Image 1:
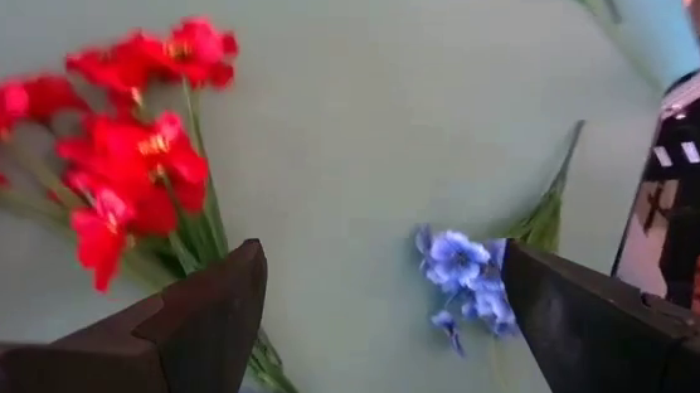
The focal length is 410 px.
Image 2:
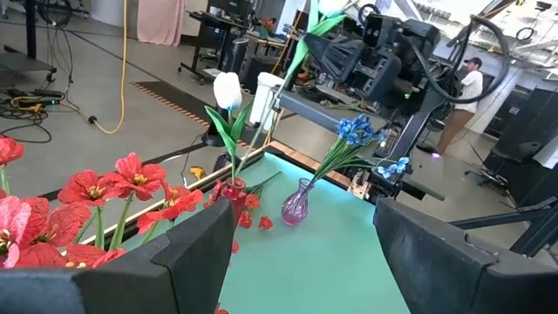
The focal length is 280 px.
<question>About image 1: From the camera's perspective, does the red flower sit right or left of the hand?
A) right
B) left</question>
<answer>B</answer>
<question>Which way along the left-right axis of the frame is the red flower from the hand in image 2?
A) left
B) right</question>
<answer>A</answer>
